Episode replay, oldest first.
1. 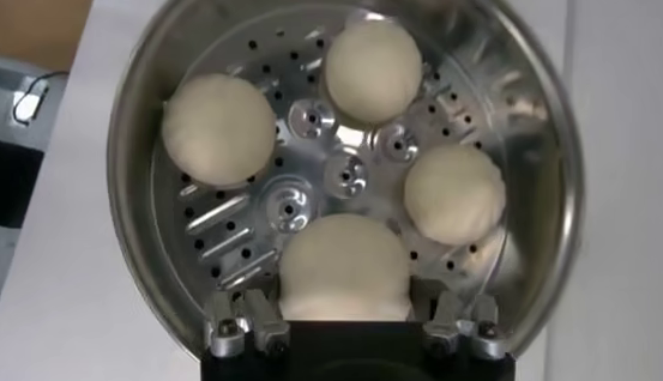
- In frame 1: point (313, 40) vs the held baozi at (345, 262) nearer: the held baozi at (345, 262)
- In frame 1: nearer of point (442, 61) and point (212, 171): point (212, 171)
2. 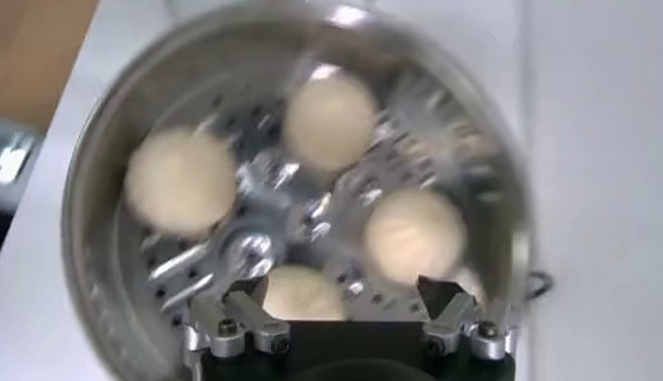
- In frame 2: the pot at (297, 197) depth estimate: 31.7 cm
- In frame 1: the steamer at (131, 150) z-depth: 22.8 cm
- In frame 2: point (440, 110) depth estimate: 31.1 cm
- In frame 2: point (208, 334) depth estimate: 14.0 cm
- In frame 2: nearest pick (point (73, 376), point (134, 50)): point (73, 376)
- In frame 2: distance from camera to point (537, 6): 60.2 cm
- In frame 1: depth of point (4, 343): 36.4 cm
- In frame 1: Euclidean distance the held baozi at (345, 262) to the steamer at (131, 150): 14.1 cm
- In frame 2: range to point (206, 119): 32.2 cm
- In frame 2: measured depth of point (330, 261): 30.9 cm
